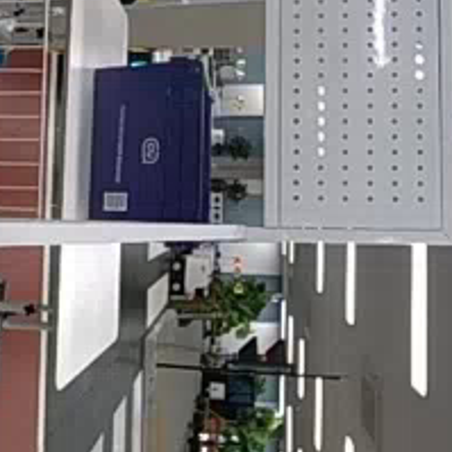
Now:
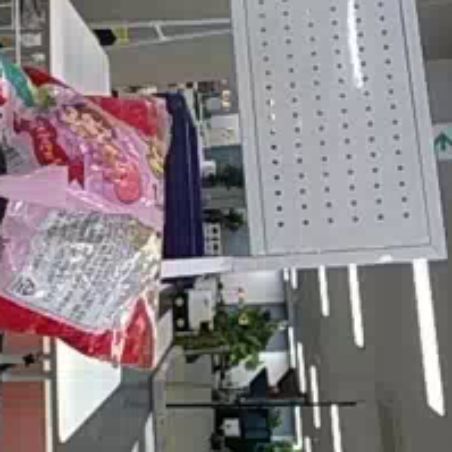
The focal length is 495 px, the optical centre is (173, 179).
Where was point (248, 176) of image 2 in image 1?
[268, 147]
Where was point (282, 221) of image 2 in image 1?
[298, 195]
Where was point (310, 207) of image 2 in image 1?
[326, 184]
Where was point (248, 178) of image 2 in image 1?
[268, 149]
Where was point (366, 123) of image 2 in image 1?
[391, 105]
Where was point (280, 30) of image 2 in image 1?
[313, 3]
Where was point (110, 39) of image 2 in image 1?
out of view
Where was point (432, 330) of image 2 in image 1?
[424, 314]
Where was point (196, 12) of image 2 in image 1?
out of view
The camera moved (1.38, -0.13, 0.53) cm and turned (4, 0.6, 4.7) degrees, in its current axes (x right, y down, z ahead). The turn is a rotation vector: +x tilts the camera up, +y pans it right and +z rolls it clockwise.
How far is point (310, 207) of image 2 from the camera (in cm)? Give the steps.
In image 1: (326, 184)
Lens distortion: small
Corrected for the turn = (326, 184) rotated by (-4, -0.6, -4.7) degrees = (322, 206)
Disparity in x = 322 - 310 = 12 px
Pixels from centre = 322 - 173 = 149 px
Depth = (focal length * move right - pixels from centre * move ahead) / disparity = (495 * 1.38 - 149 * 0.53) / 12 = (683.1 - 78.97) / 12 = 604.13 / 12 = 50.3 cm
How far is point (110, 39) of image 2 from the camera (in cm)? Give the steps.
In image 1: out of view, so can't triangulate
Estimated depth ~ 230.1 cm
